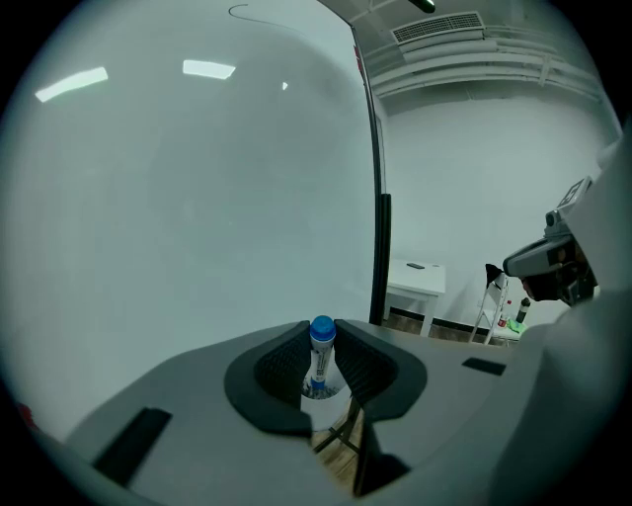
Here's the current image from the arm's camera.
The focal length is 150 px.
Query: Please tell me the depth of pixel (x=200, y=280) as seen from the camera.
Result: Approximately 9.2 centimeters
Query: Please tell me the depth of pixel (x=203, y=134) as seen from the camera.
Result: Approximately 7.7 centimeters
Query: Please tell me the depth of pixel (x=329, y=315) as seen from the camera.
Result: Approximately 19.2 centimeters
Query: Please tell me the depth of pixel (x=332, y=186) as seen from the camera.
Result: Approximately 17.0 centimeters
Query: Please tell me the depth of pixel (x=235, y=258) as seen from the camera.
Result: Approximately 10.8 centimeters
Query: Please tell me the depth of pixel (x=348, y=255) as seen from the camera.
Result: Approximately 20.5 centimeters
